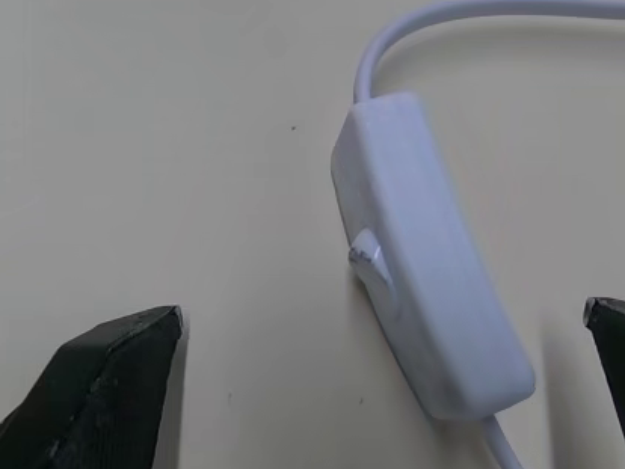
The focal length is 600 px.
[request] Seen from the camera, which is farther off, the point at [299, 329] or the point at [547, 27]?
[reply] the point at [547, 27]
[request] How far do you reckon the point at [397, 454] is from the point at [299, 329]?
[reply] 2.8 centimetres
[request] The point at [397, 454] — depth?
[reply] 10.2 centimetres
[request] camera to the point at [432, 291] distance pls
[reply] 8.8 centimetres
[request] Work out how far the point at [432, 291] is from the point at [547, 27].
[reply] 8.4 centimetres
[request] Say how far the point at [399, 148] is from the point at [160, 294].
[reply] 4.9 centimetres
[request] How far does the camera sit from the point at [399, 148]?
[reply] 9.5 centimetres
